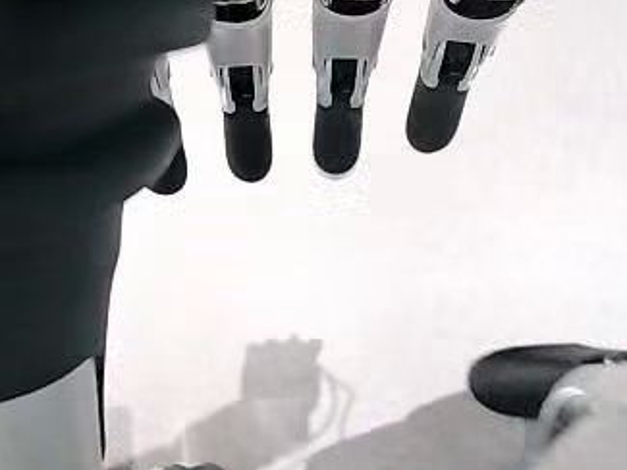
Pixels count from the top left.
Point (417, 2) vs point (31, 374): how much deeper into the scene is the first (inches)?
28.4 in
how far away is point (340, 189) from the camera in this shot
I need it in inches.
30.5 in
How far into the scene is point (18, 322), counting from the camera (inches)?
2.0 in
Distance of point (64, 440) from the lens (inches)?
2.5 in
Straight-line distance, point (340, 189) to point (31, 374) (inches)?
28.5 in
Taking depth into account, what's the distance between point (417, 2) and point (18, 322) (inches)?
31.3 in
